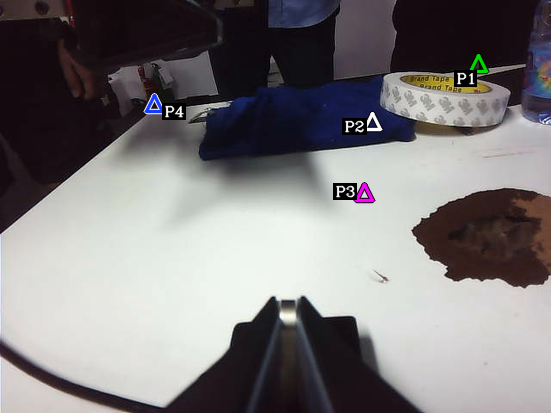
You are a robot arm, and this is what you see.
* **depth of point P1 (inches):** 31
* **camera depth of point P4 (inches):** 107
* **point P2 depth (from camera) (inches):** 14
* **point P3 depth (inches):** 11
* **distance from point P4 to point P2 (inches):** 103
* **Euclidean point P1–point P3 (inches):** 26
